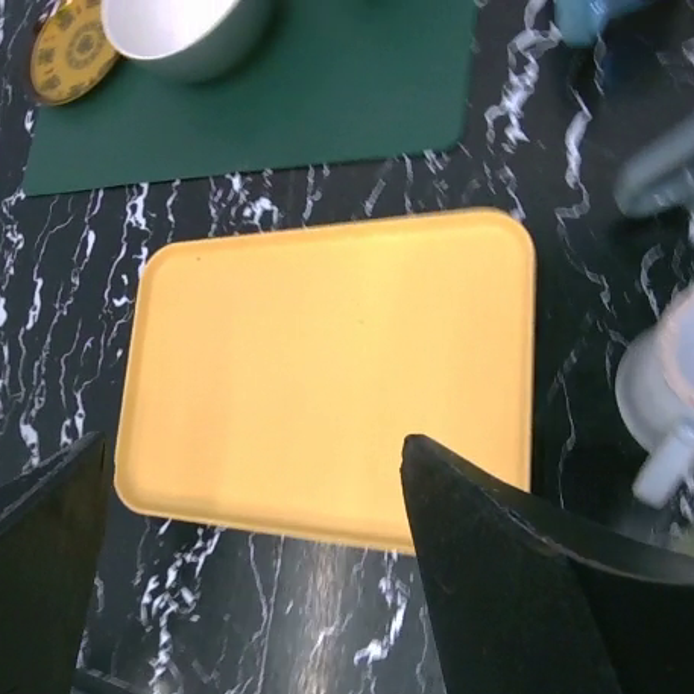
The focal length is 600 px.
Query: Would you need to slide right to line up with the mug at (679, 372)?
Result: yes
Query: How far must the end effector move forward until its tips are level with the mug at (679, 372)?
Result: Only counting the approach direction, the mug at (679, 372) is forward of the fingertip plane by 78 mm.
